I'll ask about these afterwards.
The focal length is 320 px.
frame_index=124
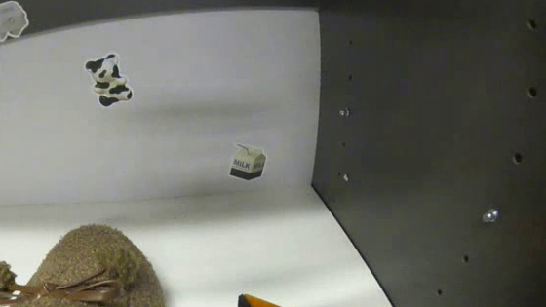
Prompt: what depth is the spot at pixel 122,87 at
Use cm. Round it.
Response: 25 centimeters

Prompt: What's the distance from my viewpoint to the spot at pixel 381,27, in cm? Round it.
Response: 19 centimeters

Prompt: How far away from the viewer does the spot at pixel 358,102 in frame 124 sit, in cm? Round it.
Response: 25 centimeters

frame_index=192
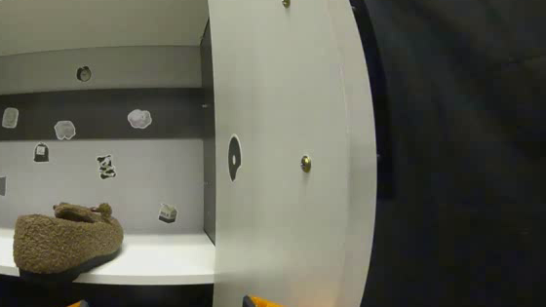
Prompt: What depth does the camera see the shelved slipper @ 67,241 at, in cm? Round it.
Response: 29 centimeters

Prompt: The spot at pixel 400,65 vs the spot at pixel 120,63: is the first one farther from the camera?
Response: yes

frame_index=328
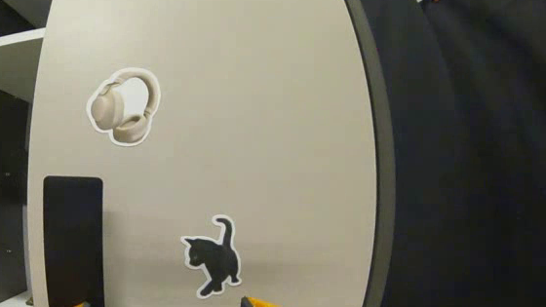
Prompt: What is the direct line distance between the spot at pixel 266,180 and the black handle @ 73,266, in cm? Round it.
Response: 14 centimeters

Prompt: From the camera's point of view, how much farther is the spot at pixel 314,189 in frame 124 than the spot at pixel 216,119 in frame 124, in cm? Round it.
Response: 7 centimeters

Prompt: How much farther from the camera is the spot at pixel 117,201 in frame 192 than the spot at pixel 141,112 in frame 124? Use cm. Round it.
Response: 30 centimeters

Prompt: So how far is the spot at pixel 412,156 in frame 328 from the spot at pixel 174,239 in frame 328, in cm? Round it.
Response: 71 centimeters

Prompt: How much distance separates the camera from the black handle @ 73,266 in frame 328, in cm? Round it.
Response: 14 centimeters

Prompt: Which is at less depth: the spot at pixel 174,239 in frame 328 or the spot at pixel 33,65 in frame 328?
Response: the spot at pixel 174,239 in frame 328

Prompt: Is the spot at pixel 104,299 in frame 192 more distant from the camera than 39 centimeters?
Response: yes

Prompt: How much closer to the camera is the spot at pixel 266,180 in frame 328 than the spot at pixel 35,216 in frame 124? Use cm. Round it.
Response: 4 centimeters

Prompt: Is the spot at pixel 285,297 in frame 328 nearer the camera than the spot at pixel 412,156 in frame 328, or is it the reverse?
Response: the spot at pixel 285,297 in frame 328

